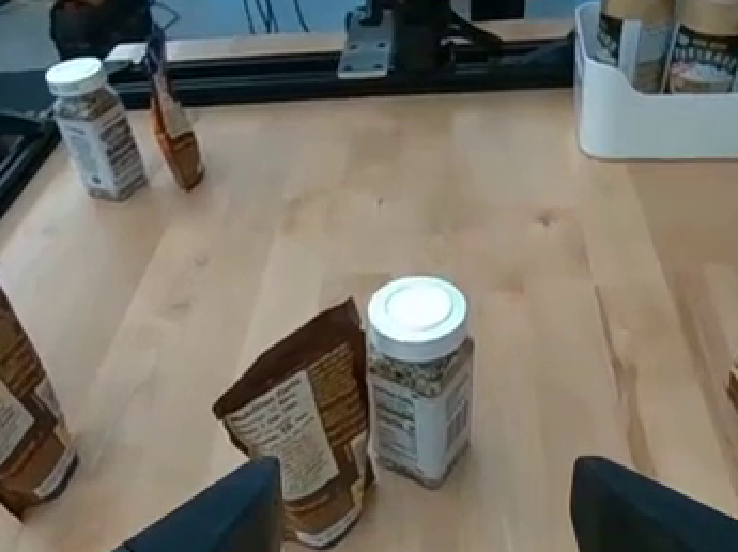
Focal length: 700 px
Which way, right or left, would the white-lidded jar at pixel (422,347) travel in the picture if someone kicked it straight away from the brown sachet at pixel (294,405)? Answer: right
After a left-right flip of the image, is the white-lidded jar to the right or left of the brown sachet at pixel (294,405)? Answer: left
